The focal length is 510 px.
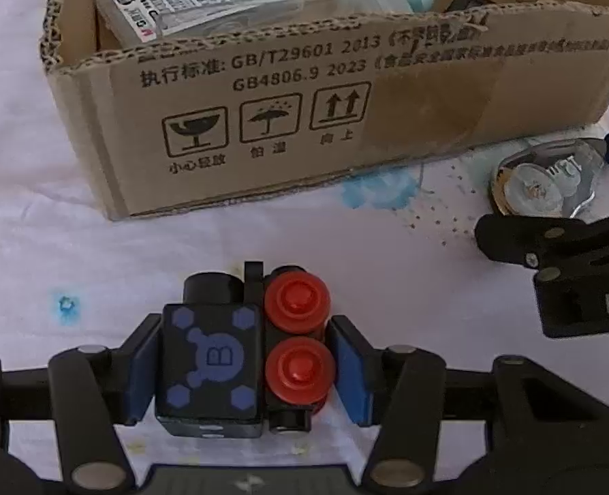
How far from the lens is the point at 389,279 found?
0.184m

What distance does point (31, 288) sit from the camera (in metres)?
0.163

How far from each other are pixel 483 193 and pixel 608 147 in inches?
3.36

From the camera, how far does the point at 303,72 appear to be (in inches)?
5.63

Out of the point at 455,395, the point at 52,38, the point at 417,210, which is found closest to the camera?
the point at 455,395

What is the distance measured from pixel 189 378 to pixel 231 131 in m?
0.077

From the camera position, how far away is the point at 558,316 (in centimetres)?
12.7

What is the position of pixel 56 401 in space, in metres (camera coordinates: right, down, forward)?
(-0.042, 0.027, 0.077)

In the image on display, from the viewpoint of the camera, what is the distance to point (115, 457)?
6.5cm

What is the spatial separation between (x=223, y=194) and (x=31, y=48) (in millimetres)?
145

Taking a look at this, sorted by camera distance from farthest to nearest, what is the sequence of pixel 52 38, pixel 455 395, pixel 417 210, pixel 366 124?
pixel 417 210 → pixel 366 124 → pixel 52 38 → pixel 455 395

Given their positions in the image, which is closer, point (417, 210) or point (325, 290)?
point (325, 290)

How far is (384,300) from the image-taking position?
0.589 ft

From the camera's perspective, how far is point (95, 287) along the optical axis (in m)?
0.168

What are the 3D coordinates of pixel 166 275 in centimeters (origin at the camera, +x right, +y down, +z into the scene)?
(-4.8, 1.0, 17.4)

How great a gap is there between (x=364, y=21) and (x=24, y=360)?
0.153 metres

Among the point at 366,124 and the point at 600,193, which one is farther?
the point at 600,193

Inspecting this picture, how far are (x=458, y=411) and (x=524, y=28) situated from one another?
13.1 centimetres

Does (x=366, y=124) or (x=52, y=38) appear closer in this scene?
(x=52, y=38)

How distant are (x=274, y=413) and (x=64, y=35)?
124mm

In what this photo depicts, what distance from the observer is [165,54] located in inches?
4.76

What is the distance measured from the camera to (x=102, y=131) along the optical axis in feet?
0.449

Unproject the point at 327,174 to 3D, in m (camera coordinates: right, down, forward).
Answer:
(0.009, -0.028, 0.194)
